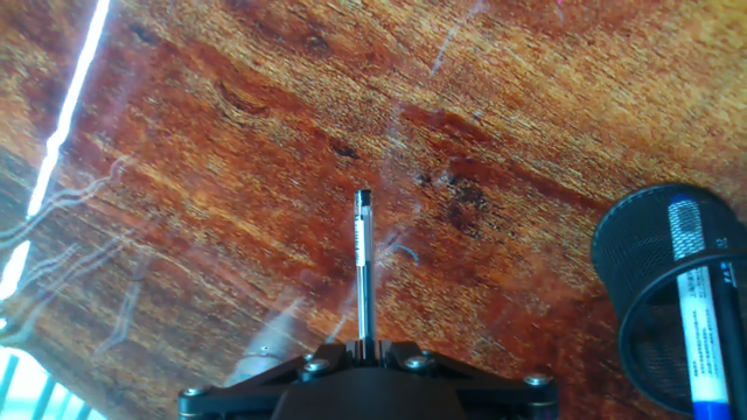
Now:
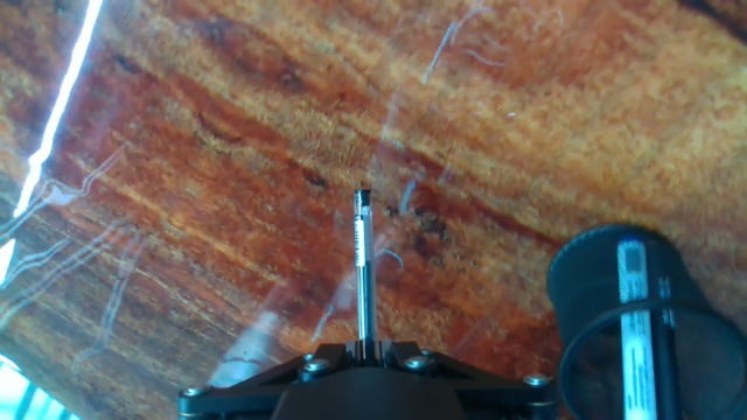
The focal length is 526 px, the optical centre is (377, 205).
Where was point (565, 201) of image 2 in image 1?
[610, 160]
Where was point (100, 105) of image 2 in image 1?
[118, 79]
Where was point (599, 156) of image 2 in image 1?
[646, 109]
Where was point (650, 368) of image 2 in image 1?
[715, 330]
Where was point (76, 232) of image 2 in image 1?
[94, 216]
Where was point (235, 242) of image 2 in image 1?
[259, 220]
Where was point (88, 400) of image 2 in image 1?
[108, 394]
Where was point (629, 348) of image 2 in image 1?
[690, 310]
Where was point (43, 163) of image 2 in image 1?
[61, 146]
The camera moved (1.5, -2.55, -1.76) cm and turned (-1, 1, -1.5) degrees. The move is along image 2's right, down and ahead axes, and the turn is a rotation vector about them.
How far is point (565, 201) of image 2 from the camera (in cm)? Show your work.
Same point in image 1: (610, 160)
Lens distortion: small
With the camera's turn undone = (610, 160) rotated by (1, -1, 1.5) degrees = (601, 157)
Parallax in y = 157 - 201 = -44 px
Pixels from centre = 157 - 205 = -48 px
Depth = (focal length * move down - pixels from centre * move ahead) / parallax = (526 * (-2.55) - (-48) * (-1.76)) / (-44) = (-1341.3 - 84.48) / (-44) = -1425.78 / (-44) = 32.4 cm
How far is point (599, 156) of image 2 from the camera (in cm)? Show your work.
Same point in image 1: (646, 109)
Lens distortion: small
With the camera's turn undone = (646, 109) rotated by (1, -1, 1.5) degrees = (638, 107)
Parallax in y = 107 - 156 = -49 px
Pixels from centre = 107 - 205 = -98 px
Depth = (focal length * move down - pixels from centre * move ahead) / parallax = (526 * (-2.55) - (-98) * (-1.76)) / (-49) = (-1341.3 - 172.48) / (-49) = -1513.78 / (-49) = 30.9 cm
